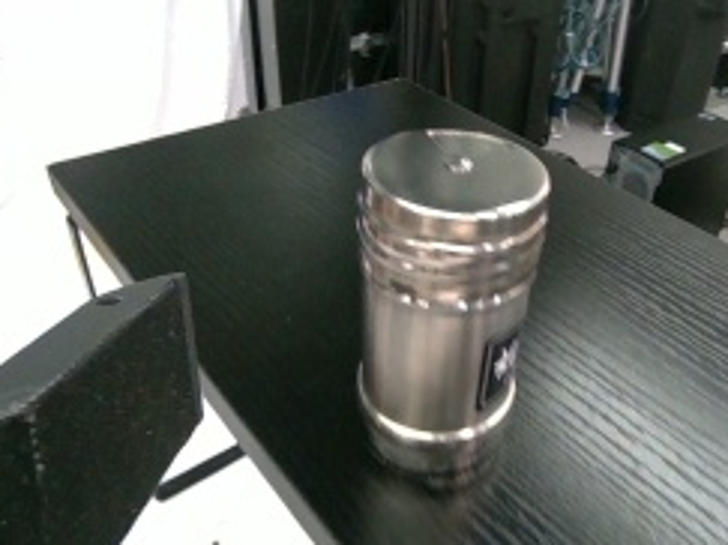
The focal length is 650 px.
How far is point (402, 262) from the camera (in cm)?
13.2
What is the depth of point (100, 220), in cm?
25.4
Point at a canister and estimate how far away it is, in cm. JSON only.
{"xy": [450, 300], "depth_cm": 13.5}
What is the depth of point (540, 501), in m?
0.17
